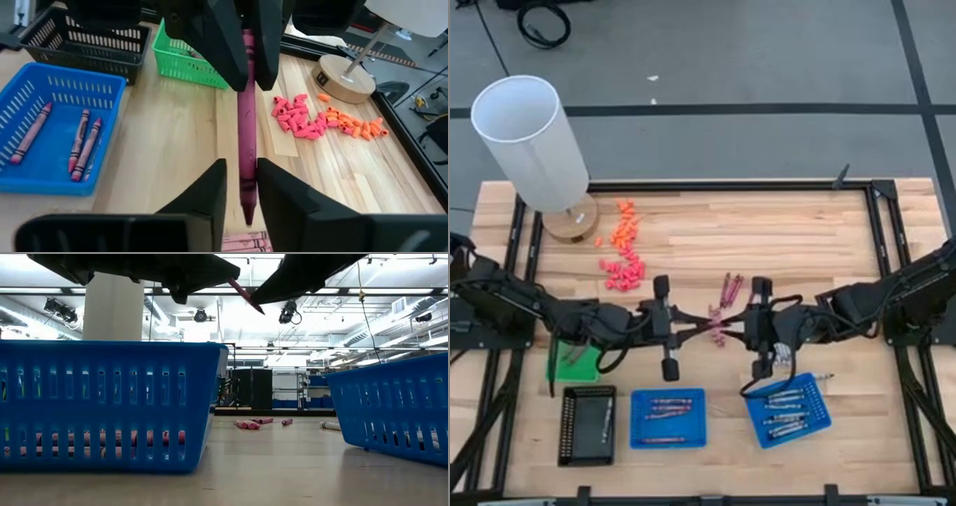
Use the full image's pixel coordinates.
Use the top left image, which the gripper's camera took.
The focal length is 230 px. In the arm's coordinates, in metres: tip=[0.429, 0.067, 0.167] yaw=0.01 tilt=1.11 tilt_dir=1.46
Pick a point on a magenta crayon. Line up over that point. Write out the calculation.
Magenta crayon: pixel (245, 146)
Spot straight below the gripper: (244, 165)
Error right in the picture: about -0.004 m
Error up in the picture: about 0.001 m
Picture right, in the arm's axes = (cos(yaw), sin(yaw)) = (cos(0.01), sin(0.01)) = (1.000, 0.010)
Picture up, in the arm's axes = (-sin(yaw), cos(yaw)) = (-0.010, 1.000)
Move = error right * picture right + error up * picture up = -0.004 * (1.000, 0.010) + 0.001 * (-0.010, 1.000) = (-0.004, 0.001) m
Target = tip + move = (0.429, 0.067) + (-0.004, 0.001) = (0.425, 0.068) m
Length of the move = sqrt((-0.004)^2 + 0.001^2) = 0.004 m
Lined up already (within 0.02 m)? 0.004 < 0.02, so yes
